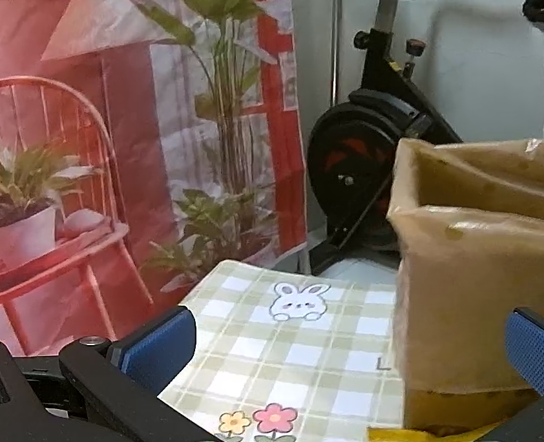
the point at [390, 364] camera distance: 0.481 meters.
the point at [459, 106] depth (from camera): 1.461 meters.
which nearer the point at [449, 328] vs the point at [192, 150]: The point at [449, 328].
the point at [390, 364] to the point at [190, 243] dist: 0.715 meters.
